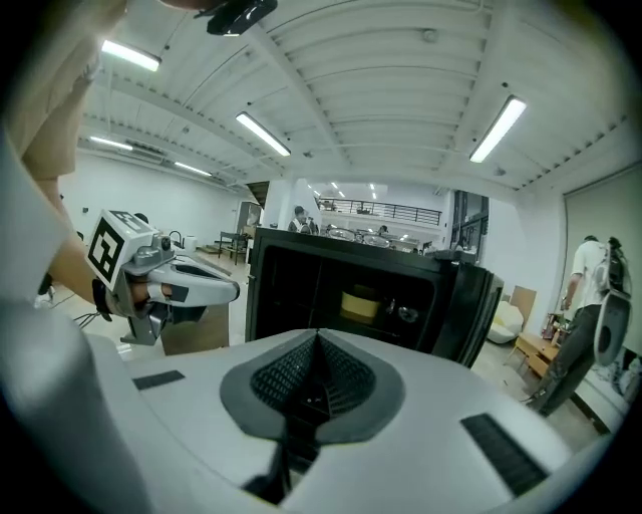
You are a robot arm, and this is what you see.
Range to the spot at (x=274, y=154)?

2.71 metres

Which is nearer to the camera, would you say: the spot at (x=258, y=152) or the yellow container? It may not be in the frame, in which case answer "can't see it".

the yellow container

